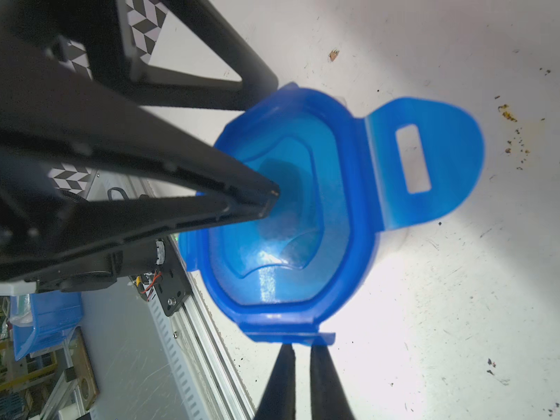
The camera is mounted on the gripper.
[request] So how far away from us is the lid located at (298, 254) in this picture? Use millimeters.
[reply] 90
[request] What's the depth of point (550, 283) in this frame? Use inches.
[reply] 5.6
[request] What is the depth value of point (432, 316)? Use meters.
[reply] 0.178
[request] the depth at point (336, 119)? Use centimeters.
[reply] 8.4
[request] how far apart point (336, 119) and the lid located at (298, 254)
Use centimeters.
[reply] 4.8
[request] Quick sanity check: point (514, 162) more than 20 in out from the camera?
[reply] no
